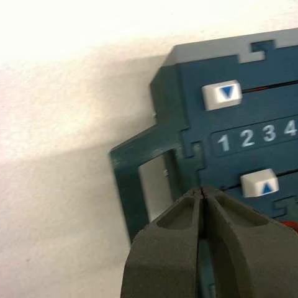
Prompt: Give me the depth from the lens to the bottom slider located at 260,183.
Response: 15.5 centimetres

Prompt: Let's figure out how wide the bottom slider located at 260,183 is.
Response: 1.5 centimetres

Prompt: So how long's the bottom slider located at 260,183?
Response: 2.1 centimetres

